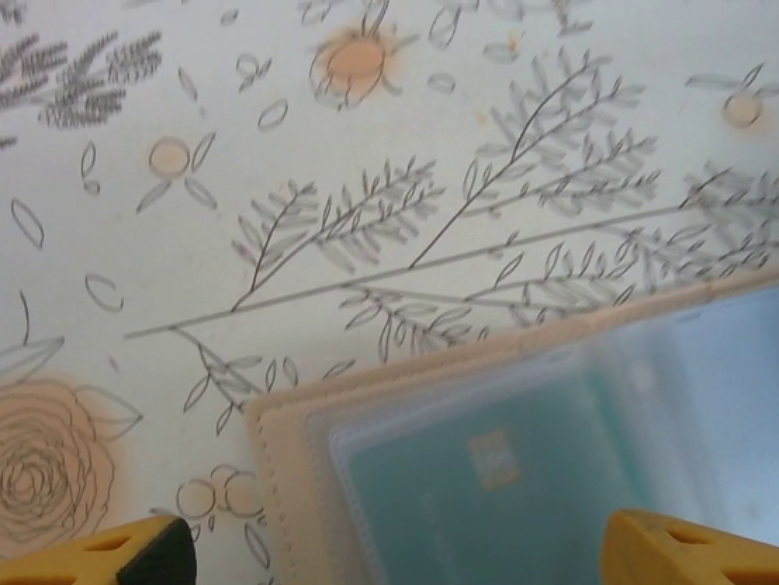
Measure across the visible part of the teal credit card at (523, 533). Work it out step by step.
Actual size ≈ 5.8 cm
Edge pixels: (375, 575), (646, 500)
Size in the image = √((646 − 375)² + (575 − 500)²) = 281 px
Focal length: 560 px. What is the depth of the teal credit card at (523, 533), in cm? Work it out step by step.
Distance = focal length × actual size / size in the image = 560 × 5.8 / 281 = 11.6 cm
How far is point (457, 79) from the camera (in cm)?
12.9
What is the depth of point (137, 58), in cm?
13.0
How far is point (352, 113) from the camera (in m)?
0.128
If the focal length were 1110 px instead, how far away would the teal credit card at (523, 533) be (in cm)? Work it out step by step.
Distance = focal length × actual size / size in the image = 1110 × 5.8 / 281 = 22.9 cm
